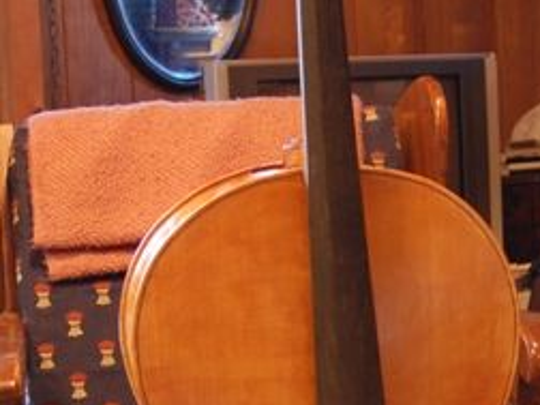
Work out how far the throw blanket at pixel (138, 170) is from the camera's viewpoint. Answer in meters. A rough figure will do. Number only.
2.5
